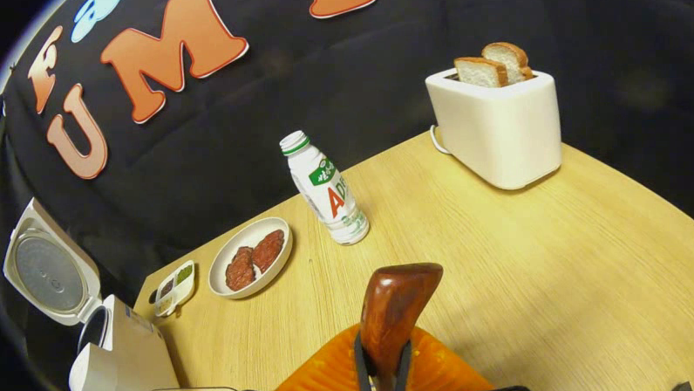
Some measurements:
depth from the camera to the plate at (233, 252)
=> 526 millimeters
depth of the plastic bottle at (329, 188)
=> 356 millimeters
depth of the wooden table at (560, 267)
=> 240 millimeters
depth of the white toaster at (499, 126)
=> 287 millimeters
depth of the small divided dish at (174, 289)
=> 504 millimeters
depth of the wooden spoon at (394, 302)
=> 105 millimeters
